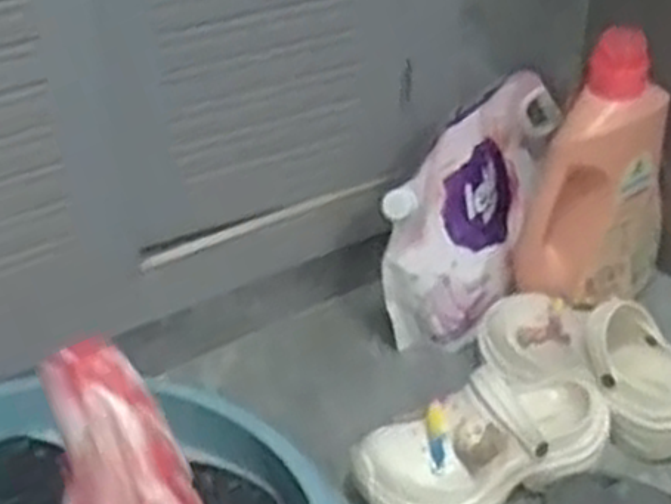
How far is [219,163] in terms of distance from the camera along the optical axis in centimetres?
112.8

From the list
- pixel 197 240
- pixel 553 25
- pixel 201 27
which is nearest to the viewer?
pixel 201 27

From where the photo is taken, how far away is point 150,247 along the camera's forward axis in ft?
3.673

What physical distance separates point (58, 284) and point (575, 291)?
0.556m

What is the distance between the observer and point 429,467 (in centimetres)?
104.3

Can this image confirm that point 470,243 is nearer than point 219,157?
No

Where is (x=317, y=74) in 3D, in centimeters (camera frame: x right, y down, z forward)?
(-1.8, -17.7, 115.7)

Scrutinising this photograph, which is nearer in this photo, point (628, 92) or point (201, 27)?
point (201, 27)

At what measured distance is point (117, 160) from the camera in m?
1.058

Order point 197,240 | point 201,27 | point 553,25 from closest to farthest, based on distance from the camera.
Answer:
1. point 201,27
2. point 197,240
3. point 553,25

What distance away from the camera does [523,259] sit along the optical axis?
126.4 cm

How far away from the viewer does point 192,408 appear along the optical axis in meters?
0.931

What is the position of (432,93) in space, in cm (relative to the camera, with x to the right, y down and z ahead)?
(10.6, -17.3, 125.9)

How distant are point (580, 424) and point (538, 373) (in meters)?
0.087

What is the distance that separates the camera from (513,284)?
1.280m

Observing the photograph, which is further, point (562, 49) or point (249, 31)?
point (562, 49)

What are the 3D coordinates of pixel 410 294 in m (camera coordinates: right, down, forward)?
(0.080, 0.046, 1.221)

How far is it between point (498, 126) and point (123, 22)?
1.395 ft

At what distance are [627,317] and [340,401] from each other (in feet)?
1.018

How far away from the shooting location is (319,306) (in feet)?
4.266

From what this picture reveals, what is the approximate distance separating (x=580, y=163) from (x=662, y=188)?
175 mm

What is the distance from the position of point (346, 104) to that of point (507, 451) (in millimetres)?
395

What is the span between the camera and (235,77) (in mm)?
1101
